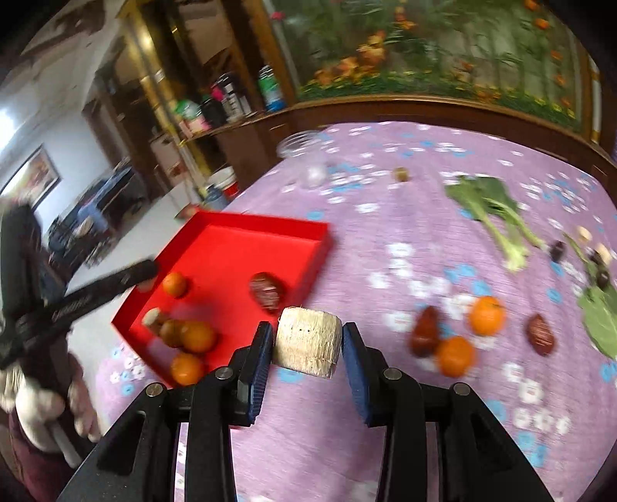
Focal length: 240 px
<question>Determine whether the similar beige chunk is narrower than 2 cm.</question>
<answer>No.</answer>
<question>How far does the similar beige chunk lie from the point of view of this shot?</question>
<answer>10.7 cm.</answer>
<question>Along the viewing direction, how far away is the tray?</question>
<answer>31.8 cm.</answer>
